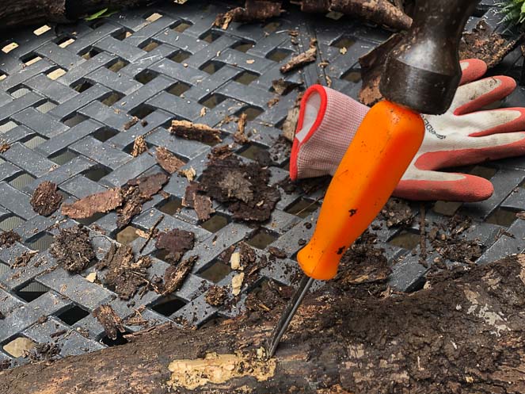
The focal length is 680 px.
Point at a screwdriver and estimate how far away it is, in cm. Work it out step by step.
Pixel: (355, 195)
Opposite edges: (268, 352), (405, 107)
Size in the image = sqrt((405 - 268)**2 + (352 - 107)**2) = 281 px
Physical size ~ 16.6 cm
Depth = focal length * physical size / size in the image = 680 * 16.6 / 281 = 40.2 cm
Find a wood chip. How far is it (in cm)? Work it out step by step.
Pixel: (93, 204)
Opposite edges: (62, 213), (121, 196)
Size in the image = sqrt((121 - 62)**2 + (213 - 196)**2) = 61 px
Physical size ~ 5.4 cm
Depth = focal length * physical size / size in the image = 680 * 5.4 / 61 = 60.2 cm
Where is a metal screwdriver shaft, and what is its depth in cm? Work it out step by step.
Pixel: (289, 313)
Opposite edges: (268, 357), (309, 277)
Size in the image = sqrt((309 - 268)**2 + (357 - 277)**2) = 90 px
Physical size ~ 6.0 cm
Depth = focal length * physical size / size in the image = 680 * 6.0 / 90 = 45.3 cm
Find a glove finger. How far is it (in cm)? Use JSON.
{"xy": [481, 151], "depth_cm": 58.4}
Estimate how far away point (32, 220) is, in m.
0.595
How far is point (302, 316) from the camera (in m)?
0.476
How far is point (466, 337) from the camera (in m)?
0.456
